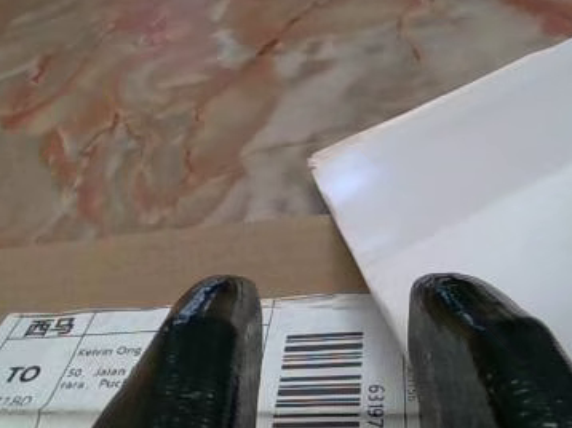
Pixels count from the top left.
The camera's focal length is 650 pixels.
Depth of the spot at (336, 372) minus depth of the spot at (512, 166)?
-3 cm

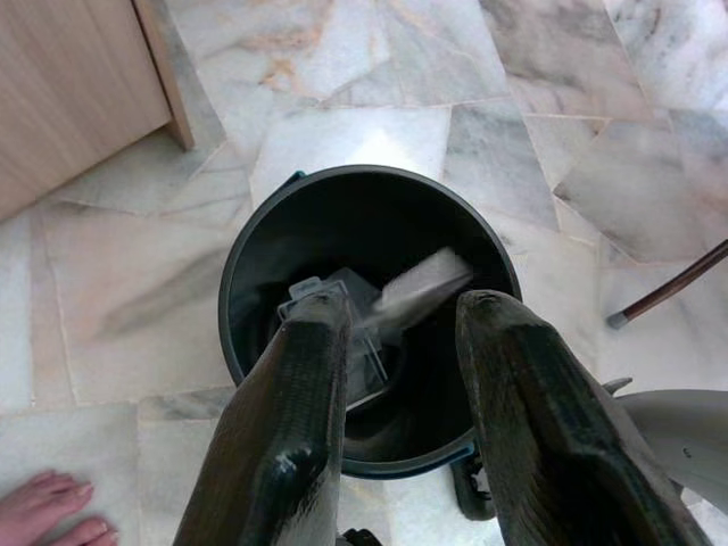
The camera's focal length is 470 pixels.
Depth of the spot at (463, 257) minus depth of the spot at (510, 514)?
45 cm

